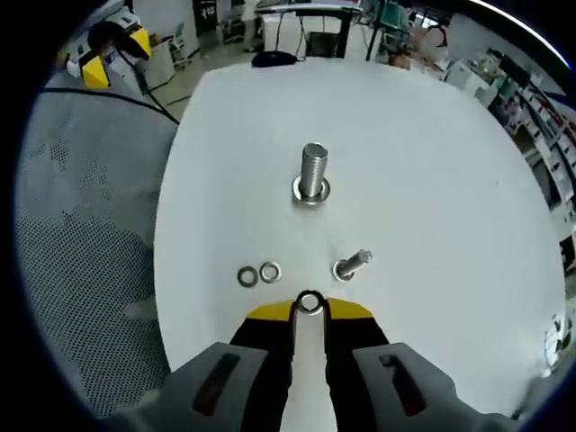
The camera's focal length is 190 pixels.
Input: Please compare the point at (311, 139) and the point at (387, 220) and say which is nearer to the camera.
Output: the point at (387, 220)
Input: How far do you reckon the point at (387, 220) is from the point at (311, 139)?
Output: 140 millimeters
Input: Which one is more in the foreground, the point at (259, 83) or the point at (207, 166)?
Output: the point at (207, 166)
